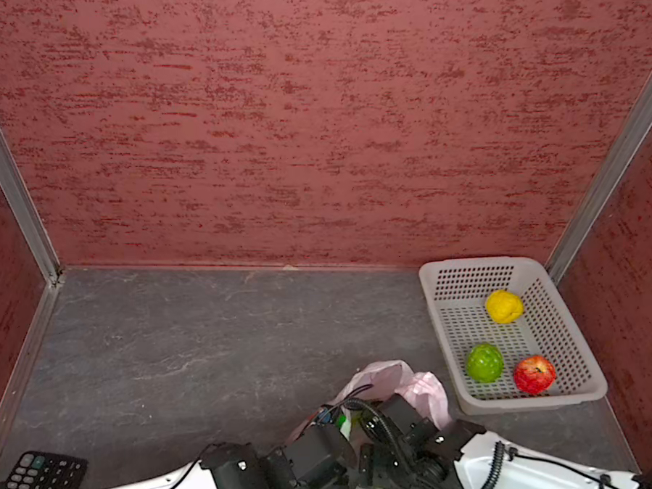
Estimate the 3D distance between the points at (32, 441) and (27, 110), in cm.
60.8
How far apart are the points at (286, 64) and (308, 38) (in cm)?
5.6
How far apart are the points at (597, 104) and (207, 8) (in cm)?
72.2
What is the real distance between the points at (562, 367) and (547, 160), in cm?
41.2
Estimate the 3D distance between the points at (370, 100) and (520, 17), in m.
0.261
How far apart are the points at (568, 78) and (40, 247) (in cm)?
111.8
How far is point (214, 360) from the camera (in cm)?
107.5
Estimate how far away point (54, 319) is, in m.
1.145
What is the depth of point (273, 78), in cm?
91.2
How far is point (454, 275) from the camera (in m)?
1.132
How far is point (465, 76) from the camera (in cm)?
91.5
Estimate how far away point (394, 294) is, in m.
1.206
